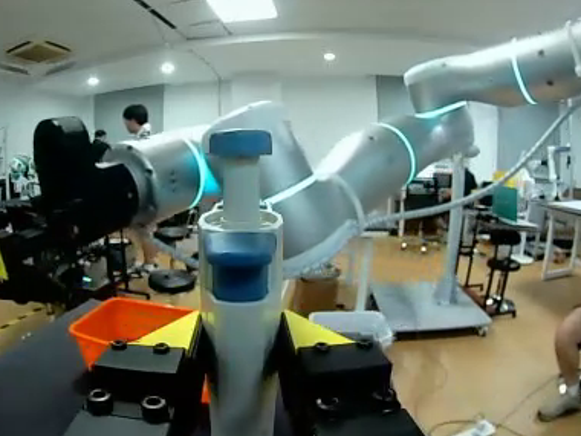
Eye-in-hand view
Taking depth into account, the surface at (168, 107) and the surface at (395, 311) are 497 cm apart.
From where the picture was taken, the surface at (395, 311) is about 212 cm away.
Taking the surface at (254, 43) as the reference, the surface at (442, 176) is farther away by 114 cm.
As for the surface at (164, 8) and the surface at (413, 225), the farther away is the surface at (413, 225).
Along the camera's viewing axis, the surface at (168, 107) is 523 cm out.
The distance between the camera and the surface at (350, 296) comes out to 258 cm.
